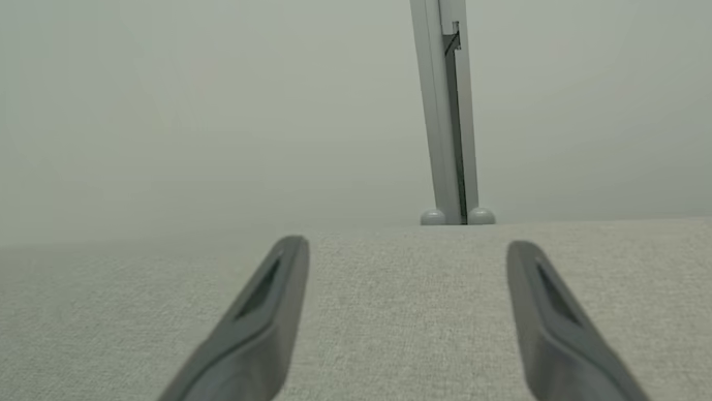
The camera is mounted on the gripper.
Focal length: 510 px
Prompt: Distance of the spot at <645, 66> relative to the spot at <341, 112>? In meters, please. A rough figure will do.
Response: 0.39 m

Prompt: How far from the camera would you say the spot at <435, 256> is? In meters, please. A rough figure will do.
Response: 0.38 m

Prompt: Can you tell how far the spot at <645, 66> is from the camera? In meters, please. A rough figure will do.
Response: 0.57 m

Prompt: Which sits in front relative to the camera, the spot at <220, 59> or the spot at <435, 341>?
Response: the spot at <435, 341>

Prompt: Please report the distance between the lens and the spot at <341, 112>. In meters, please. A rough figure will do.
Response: 0.72 m

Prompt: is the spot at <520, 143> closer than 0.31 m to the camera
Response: no

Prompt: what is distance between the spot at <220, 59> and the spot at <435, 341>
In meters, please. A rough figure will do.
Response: 0.57 m

